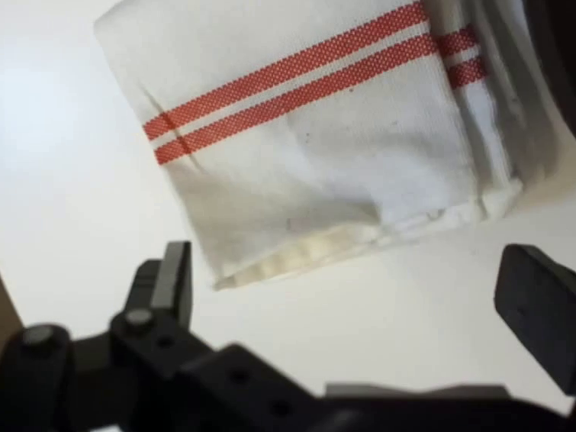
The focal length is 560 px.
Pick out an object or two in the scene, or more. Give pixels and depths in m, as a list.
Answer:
- kitchen towel (313, 177): 0.275 m

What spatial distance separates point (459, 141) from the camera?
254 millimetres

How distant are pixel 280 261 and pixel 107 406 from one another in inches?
7.13

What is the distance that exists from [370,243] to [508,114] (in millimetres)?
88

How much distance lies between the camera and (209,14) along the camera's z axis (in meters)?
0.253

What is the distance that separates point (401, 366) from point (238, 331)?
0.331 feet

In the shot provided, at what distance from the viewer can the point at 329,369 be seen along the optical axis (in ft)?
1.166

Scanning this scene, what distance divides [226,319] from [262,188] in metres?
0.110

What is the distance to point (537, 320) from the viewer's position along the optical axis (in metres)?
0.146

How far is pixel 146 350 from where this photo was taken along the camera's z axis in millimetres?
106

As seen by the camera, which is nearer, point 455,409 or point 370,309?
point 455,409

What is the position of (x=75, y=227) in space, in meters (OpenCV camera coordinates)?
(-0.137, 0.008, 0.349)

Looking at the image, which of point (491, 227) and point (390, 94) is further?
point (491, 227)

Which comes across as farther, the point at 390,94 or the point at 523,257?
the point at 390,94

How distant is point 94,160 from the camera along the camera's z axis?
32.6cm

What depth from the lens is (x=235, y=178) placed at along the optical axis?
0.286 m

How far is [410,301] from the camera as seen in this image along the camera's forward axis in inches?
12.81

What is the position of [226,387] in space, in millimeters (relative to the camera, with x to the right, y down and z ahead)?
(-10, 27, 90)
